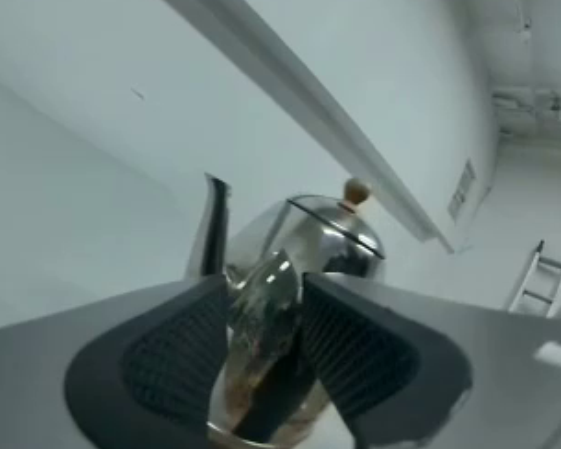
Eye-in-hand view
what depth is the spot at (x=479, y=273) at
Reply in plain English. From the lens, the spot at (x=479, y=273) is about 2.70 metres away.
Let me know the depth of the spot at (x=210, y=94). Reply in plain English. In this image, the depth of the spot at (x=210, y=94) is roughly 0.97 metres.
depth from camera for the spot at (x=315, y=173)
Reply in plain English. In camera coordinates, the spot at (x=315, y=173) has a depth of 1.44 metres.
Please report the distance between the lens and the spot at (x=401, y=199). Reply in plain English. The spot at (x=401, y=199) is at a depth of 2.02 metres.
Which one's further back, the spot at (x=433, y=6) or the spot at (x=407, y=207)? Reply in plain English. Seen from the camera, of the spot at (x=433, y=6) and the spot at (x=407, y=207) the further one is the spot at (x=407, y=207).
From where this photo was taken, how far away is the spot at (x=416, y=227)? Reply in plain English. From the lens, the spot at (x=416, y=227) is about 2.36 metres away.
